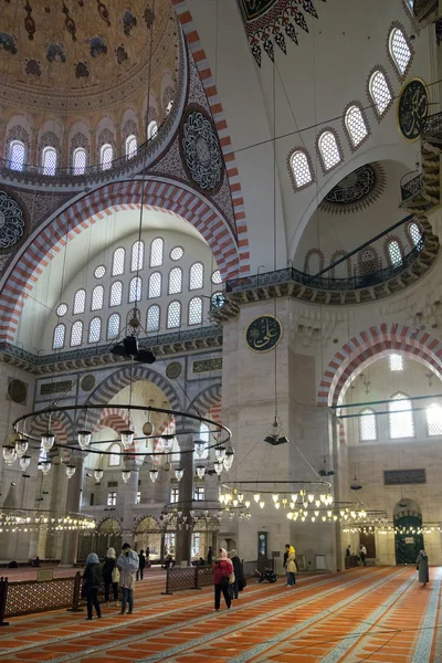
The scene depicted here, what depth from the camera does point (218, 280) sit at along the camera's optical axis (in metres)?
18.6

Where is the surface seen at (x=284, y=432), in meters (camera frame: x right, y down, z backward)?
(1.34, 2.13, -13.42)

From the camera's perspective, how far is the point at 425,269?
503 inches

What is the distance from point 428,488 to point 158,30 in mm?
15449

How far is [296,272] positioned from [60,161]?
31.2ft

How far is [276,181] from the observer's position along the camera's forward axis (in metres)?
14.6

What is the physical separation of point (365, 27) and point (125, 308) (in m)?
11.2

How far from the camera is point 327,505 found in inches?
521

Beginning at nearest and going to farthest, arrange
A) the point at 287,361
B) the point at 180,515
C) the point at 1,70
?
the point at 287,361
the point at 180,515
the point at 1,70

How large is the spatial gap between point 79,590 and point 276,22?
37.1ft

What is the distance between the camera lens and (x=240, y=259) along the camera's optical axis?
597 inches

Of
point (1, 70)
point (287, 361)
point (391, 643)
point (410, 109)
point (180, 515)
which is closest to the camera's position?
point (391, 643)

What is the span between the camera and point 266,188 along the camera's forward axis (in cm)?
1482

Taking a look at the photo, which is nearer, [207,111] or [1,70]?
[207,111]

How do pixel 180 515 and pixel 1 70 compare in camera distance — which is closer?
pixel 180 515

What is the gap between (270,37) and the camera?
43.8ft

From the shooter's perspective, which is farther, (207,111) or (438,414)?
(438,414)

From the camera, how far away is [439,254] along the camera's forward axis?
39.1ft

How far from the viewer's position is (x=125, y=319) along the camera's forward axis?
1983 centimetres

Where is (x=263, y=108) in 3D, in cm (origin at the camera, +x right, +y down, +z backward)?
(94, -493, -1413)

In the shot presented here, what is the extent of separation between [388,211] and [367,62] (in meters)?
3.73

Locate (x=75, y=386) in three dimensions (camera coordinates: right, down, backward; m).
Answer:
(-4.52, 1.70, -19.83)

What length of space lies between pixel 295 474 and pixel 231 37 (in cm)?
935
